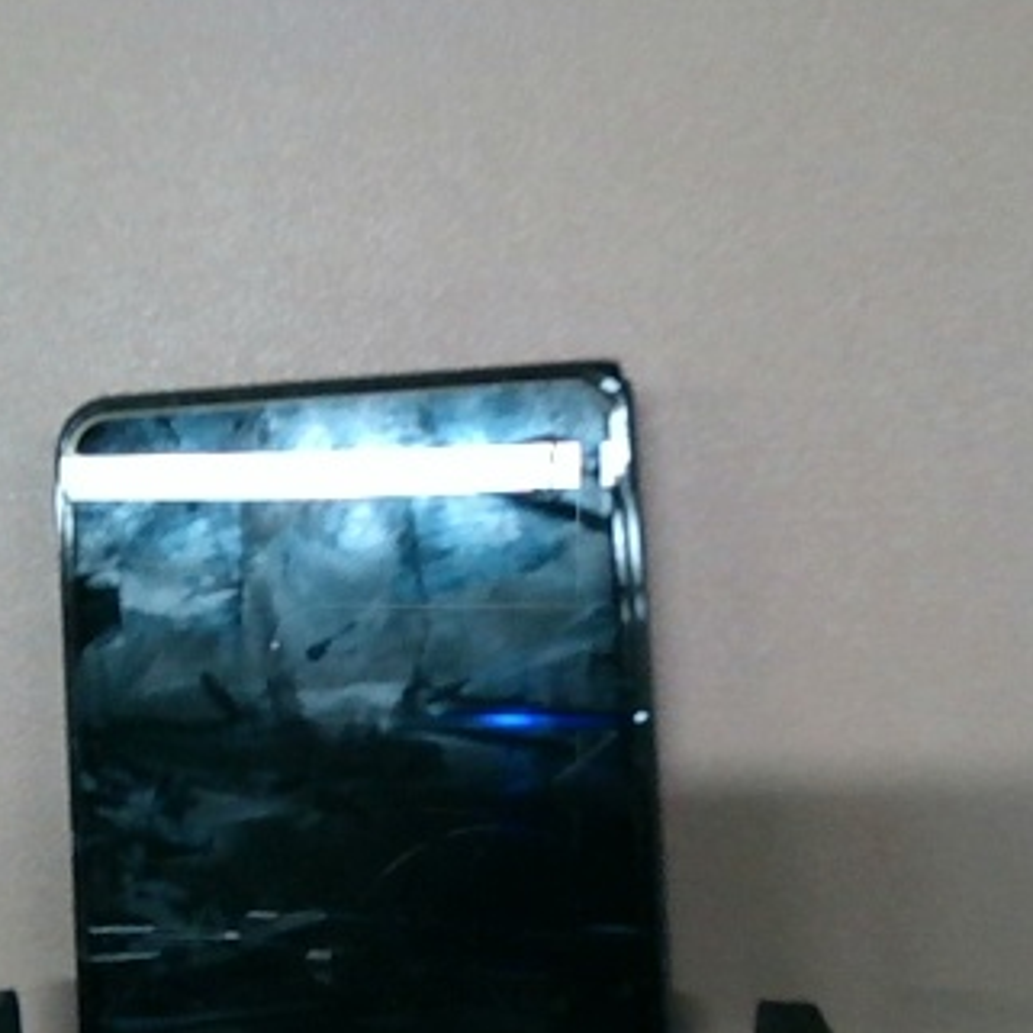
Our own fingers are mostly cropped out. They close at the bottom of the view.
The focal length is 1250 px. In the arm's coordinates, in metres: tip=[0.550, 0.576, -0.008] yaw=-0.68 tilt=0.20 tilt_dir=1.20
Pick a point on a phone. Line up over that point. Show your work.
Phone: at (368, 893)
Going straight down, the gripper lands at: (399, 1031)
Gap right in the picture ≈ -0.002 m
Gap up in the picture ≈ 0.020 m
Picture right, in the arm's axes = (cos(yaw), sin(yaw)) = (cos(-0.68), sin(-0.68)) = (0.778, -0.629)
Picture up, in the arm's axes = (-sin(yaw), cos(yaw)) = (0.629, 0.778)
Move = gap right × picture right + gap up × picture up = -0.002 × (0.778, -0.629) + 0.020 × (0.629, 0.778) = (0.011, 0.017) m
Target = tip + move = (0.550, 0.576) + (0.011, 0.017) = (0.561, 0.593) m
Distance to move = √(0.011² + 0.017²) = 0.02025 m
Lined up before moving (within 0.02 m)? 0.02025 ≥ 0.02, so no
